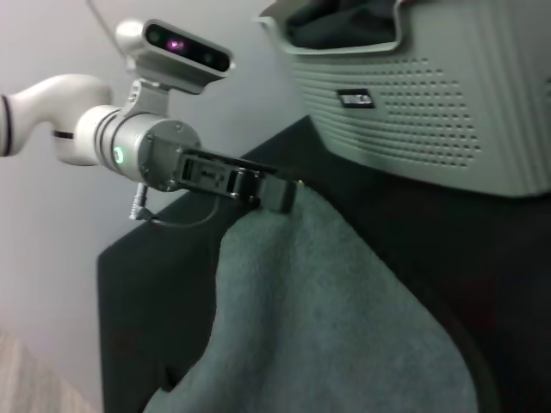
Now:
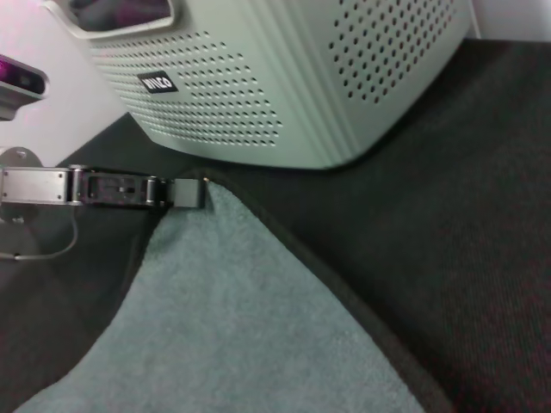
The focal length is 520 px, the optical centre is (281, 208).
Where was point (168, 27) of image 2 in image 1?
[387, 51]
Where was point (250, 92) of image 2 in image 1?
[455, 116]
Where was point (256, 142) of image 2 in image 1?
[446, 163]
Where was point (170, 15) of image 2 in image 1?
[394, 42]
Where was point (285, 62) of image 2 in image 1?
[501, 92]
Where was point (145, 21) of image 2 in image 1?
[364, 45]
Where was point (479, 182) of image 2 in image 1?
out of view
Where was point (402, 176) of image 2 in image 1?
out of view
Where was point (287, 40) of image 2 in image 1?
[508, 72]
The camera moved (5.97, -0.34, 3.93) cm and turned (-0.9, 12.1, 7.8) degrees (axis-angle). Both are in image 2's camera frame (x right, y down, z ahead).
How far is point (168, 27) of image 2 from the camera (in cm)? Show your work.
Same point in image 1: (387, 51)
Lens distortion: small
With the camera's turn undone = (387, 51) rotated by (0.9, -12.1, -7.8) degrees = (254, 39)
Disparity in x = 254 - 168 = 86 px
Pixels from centre = 254 - 281 = -27 px
Depth = (focal length * move right - pixels from centre * move ahead) / disparity = (520 * 5.97 - (-27) * 3.93) / 86 = (3104.4 - (-106.11)) / 86 = 3210.51 / 86 = 37.3 cm
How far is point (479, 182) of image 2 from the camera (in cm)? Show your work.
Same point in image 1: out of view, so can't triangulate
Depth by eye: about 35.2 cm
